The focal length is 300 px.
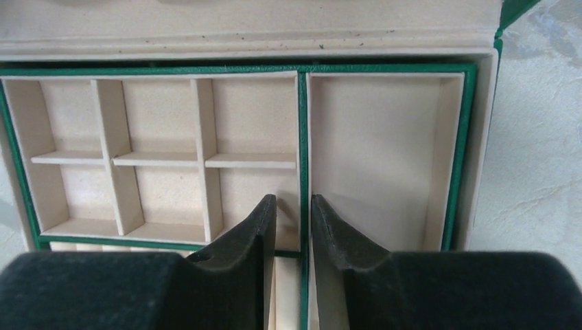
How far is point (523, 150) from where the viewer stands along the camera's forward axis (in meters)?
0.17

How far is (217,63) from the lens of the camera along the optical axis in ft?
0.42

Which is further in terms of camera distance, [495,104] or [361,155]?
[495,104]

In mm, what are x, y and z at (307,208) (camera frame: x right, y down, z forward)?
(5, 18, 143)

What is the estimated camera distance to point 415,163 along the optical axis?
0.14 meters

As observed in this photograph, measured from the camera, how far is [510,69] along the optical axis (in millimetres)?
164

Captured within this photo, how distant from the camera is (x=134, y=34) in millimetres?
125

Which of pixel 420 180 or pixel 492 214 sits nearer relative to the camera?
pixel 420 180

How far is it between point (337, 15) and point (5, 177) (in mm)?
176

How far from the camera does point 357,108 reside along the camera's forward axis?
139 millimetres

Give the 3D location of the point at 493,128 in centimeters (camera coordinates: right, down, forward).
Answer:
(11.5, -2.4, 17.3)

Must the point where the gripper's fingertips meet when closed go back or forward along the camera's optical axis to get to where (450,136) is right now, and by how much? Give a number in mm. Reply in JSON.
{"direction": "back", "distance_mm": 23}

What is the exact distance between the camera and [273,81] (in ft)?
0.46

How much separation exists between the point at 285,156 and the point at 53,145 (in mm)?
129

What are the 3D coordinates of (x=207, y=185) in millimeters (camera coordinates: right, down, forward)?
(-44, 7, 146)

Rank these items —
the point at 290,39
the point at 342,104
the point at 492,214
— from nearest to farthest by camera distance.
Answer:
1. the point at 290,39
2. the point at 342,104
3. the point at 492,214

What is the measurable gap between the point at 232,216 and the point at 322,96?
0.08m

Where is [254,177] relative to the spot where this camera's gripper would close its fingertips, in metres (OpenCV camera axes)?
(-0.020, -0.011, 0.003)

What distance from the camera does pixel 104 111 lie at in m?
0.14

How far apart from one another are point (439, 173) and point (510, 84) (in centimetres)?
8.0

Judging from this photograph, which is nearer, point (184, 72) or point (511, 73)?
point (184, 72)

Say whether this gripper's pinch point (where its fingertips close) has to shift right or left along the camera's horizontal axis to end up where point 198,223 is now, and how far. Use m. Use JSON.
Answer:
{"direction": "left", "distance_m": 0.052}

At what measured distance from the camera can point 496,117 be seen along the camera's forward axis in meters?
0.17

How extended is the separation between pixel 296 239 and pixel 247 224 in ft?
0.18

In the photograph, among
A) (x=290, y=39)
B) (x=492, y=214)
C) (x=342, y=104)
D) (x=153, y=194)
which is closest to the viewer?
(x=290, y=39)

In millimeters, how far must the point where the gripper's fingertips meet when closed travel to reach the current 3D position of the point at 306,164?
23

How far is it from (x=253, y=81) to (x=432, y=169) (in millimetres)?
95
